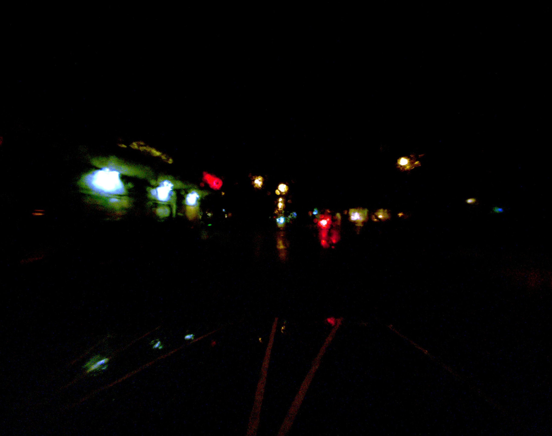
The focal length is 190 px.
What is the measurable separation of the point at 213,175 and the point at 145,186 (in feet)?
94.1

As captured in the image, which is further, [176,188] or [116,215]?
[176,188]

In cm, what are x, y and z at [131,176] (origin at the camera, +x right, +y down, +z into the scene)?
(-658, -197, 873)

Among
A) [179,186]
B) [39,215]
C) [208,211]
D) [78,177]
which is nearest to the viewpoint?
[39,215]

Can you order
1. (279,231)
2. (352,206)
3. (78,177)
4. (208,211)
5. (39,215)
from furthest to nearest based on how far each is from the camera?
1. (208,211)
2. (352,206)
3. (279,231)
4. (78,177)
5. (39,215)

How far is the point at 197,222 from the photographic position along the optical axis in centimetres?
1722

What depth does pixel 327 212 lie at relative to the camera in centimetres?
3770

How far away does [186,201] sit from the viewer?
49.6 feet

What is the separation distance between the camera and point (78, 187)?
6.99 meters

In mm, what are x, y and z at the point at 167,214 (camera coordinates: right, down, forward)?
(-7085, -383, 12509)

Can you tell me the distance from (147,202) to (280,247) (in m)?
7.72

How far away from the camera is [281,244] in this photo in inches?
462

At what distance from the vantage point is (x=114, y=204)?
27.8 feet

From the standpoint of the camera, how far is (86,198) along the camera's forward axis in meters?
7.27

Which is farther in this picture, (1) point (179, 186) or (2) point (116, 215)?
(1) point (179, 186)

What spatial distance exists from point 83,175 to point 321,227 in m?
22.9

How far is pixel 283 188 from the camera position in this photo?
1944 inches

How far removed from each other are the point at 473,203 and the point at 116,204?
16712mm

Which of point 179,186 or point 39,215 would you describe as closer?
point 39,215

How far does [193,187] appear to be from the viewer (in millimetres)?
12552

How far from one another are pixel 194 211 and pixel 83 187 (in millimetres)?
9423

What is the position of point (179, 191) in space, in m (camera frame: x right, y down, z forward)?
(-6.73, -2.01, 13.42)

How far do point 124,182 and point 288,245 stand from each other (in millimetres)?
8705
